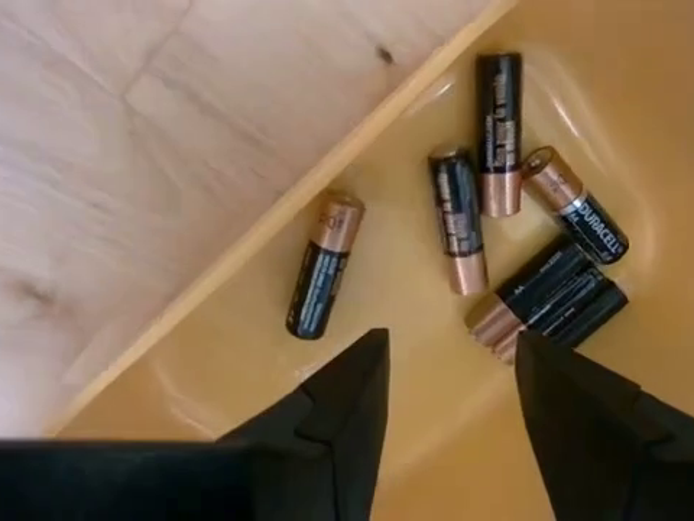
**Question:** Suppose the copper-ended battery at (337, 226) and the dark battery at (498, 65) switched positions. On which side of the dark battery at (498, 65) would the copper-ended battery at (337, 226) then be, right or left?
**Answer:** right

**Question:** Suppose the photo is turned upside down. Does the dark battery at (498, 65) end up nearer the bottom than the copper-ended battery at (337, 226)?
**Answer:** yes

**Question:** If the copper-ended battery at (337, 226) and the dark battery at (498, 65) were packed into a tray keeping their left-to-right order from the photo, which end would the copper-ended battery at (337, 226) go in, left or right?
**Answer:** left

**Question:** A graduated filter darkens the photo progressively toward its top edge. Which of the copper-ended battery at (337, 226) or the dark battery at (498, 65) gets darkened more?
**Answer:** the dark battery

